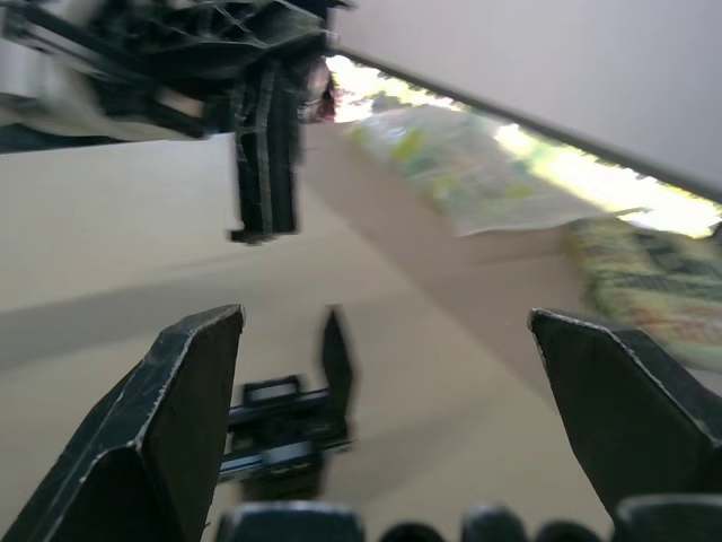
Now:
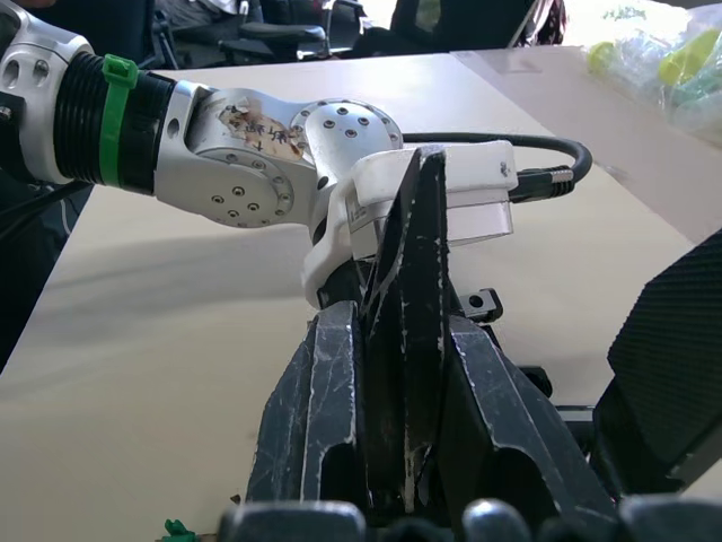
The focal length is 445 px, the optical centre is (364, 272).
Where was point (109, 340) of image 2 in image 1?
out of view
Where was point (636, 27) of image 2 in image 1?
[377, 118]
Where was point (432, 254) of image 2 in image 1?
moved
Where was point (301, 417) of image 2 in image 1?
on the gripper
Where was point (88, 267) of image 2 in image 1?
out of view
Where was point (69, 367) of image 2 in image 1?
out of view
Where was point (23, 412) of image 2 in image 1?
out of view
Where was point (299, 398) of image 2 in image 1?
on the gripper
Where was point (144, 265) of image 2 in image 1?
out of view
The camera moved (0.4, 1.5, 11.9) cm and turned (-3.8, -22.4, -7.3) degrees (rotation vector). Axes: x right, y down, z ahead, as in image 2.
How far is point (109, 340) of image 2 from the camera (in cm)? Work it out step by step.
Match in image 1: out of view, so can't triangulate
Depth by eye ≈ 22.5 cm
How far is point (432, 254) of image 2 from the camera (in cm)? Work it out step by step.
Match in image 1: it moved, so can't triangulate
Depth by eye ≈ 7.0 cm
